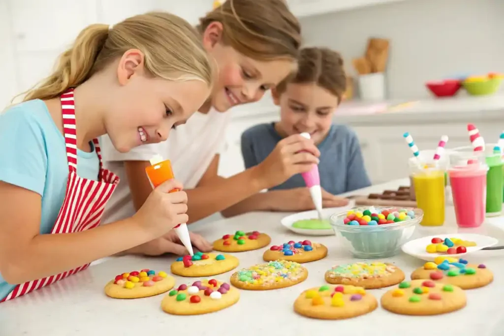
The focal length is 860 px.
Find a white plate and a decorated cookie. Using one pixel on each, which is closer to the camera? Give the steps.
White plate: pixel (425, 241), depth ≈ 145.5 cm
Decorated cookie: pixel (335, 302), depth ≈ 120.8 cm
Comparison: 120.8 < 145.5
Closer to the camera: decorated cookie
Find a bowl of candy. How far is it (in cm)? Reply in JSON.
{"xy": [375, 229], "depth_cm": 141.8}
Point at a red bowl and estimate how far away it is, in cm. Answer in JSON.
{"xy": [444, 87], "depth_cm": 339.7}
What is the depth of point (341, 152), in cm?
239.3
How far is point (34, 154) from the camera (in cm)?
136.9
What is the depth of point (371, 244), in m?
1.430
